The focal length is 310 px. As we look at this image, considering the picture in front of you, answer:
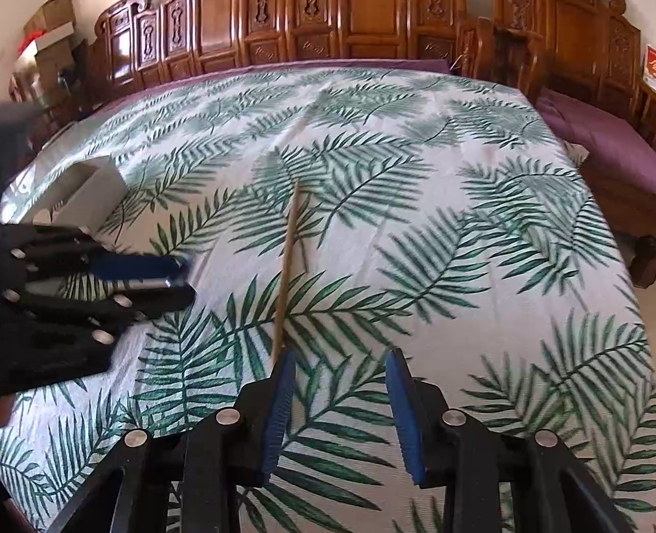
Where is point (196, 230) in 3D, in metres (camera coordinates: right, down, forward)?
(-0.113, -0.032, 0.251)

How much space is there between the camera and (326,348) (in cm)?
17.2

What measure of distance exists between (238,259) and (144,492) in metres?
0.185

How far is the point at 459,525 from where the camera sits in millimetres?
40

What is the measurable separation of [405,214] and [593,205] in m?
0.216

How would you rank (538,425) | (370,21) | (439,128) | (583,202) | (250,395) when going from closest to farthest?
(250,395), (538,425), (583,202), (439,128), (370,21)

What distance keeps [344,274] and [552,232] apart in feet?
0.599

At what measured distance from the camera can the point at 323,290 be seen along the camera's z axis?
0.199 meters

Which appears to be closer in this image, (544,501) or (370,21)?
(544,501)

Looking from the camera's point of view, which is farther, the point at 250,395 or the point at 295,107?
the point at 295,107

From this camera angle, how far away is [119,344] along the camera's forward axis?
185 mm

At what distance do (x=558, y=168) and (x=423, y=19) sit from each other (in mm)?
994

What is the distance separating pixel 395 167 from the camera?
0.282 metres

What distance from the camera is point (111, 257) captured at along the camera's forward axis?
0.155 metres

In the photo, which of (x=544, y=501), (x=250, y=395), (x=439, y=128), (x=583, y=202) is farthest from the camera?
(x=439, y=128)

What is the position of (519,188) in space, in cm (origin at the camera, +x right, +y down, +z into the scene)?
(18.0, -7.7, 25.1)

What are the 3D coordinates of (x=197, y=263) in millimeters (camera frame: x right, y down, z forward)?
(-100, -3, 226)

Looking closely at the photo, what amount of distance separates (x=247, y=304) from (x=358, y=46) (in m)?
1.195

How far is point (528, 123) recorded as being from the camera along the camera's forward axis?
0.357 metres

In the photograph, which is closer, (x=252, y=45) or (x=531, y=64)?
(x=531, y=64)

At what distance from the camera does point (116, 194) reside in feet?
0.976

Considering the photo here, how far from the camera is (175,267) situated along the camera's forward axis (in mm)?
192

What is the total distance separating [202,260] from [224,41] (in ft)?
4.535
